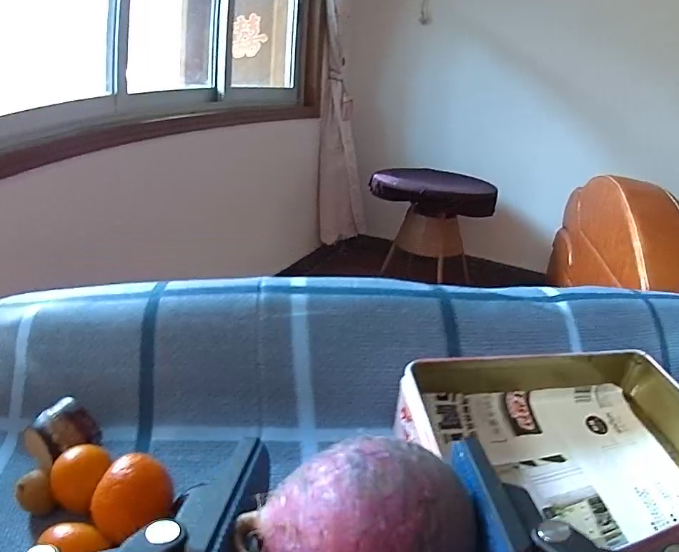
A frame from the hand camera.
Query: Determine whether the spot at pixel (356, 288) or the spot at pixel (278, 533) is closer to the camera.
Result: spot at pixel (278, 533)
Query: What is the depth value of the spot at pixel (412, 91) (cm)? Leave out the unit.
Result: 229.1
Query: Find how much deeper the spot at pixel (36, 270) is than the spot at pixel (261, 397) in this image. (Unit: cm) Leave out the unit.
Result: 68.9
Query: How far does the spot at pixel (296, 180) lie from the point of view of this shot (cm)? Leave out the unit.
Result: 214.5
